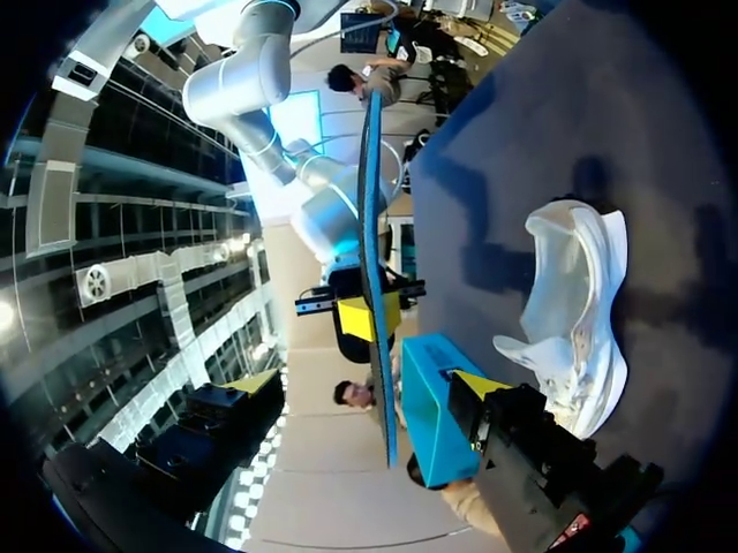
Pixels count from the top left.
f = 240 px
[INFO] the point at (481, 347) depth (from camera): 0.506 m
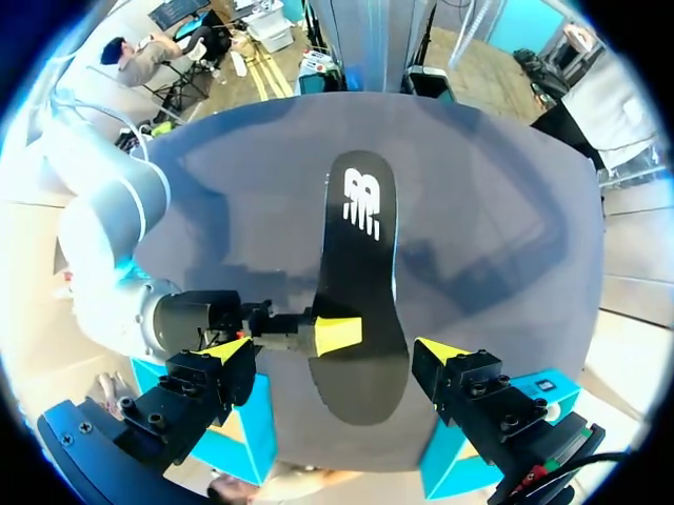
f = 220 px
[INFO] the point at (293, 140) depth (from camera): 0.416 m
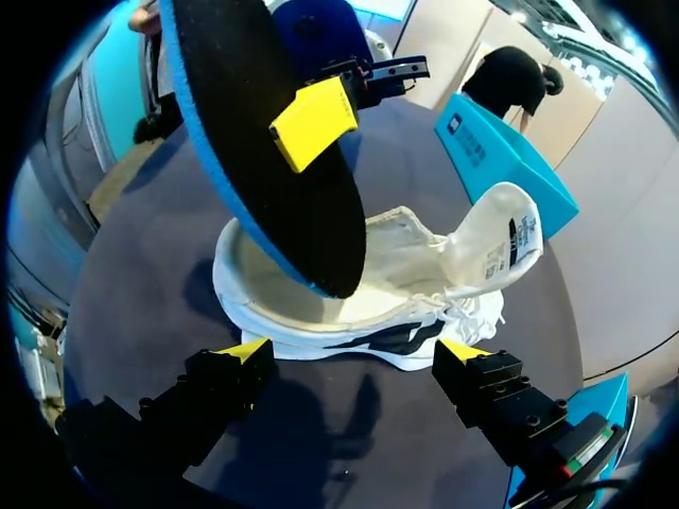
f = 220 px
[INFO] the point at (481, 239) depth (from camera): 0.138 m
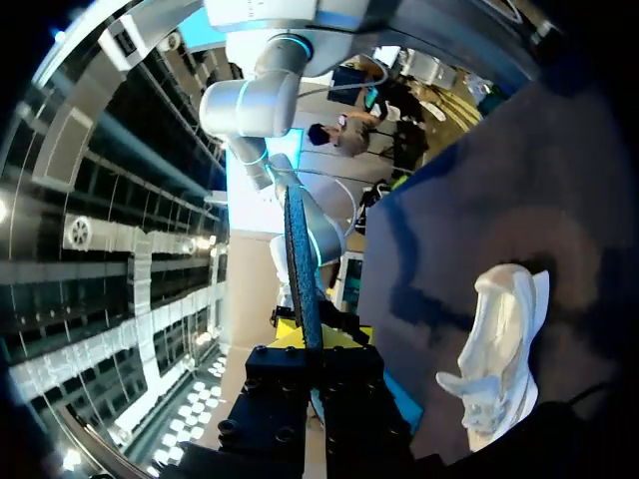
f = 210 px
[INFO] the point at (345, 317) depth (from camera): 0.319 m
